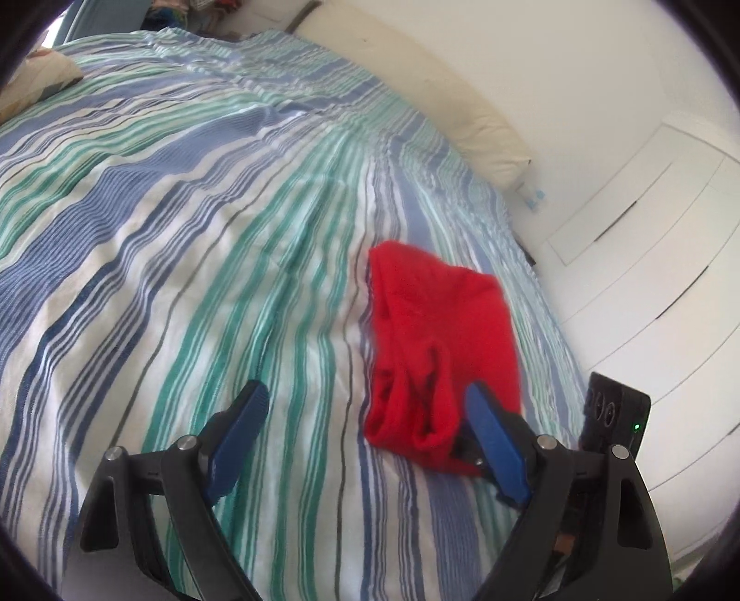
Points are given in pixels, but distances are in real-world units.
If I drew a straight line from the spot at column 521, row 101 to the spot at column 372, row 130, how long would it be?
They're about 1253 mm apart.

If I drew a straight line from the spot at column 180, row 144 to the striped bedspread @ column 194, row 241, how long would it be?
They're about 150 mm apart.

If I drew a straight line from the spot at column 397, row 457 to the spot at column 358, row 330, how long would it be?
They're about 97 mm apart.

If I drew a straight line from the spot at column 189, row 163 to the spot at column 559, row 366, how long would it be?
They're about 750 mm apart.

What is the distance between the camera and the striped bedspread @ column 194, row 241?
Somewhere near 162 mm.

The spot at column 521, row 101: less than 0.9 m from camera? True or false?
false

